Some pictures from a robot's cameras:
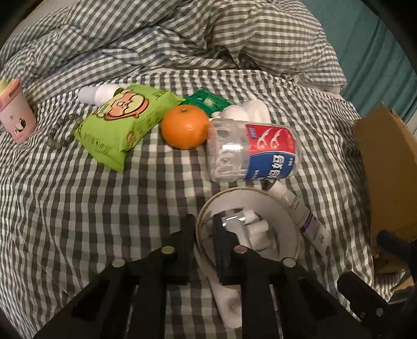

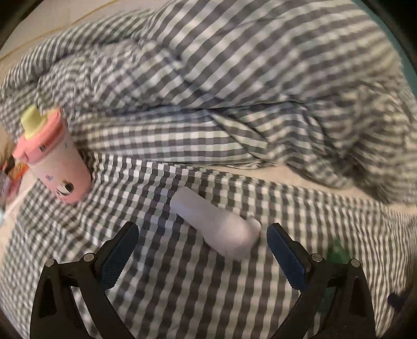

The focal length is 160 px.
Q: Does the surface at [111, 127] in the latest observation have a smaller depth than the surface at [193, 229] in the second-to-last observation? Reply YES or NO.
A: NO
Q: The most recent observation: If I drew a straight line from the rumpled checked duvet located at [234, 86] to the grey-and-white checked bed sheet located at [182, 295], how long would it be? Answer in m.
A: 0.220 m
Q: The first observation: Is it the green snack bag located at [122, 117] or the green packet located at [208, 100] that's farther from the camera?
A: the green packet
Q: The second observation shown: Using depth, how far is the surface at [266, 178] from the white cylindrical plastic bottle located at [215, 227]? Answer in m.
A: 0.123 m
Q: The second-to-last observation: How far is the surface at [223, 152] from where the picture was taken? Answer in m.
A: 0.132 m
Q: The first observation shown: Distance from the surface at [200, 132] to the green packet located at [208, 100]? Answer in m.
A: 0.078 m
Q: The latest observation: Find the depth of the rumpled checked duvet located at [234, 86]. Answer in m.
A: 0.143 m
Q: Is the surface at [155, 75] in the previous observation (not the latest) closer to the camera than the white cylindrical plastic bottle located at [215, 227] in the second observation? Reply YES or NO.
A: NO
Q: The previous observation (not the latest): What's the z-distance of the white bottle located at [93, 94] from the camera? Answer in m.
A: 0.187 m
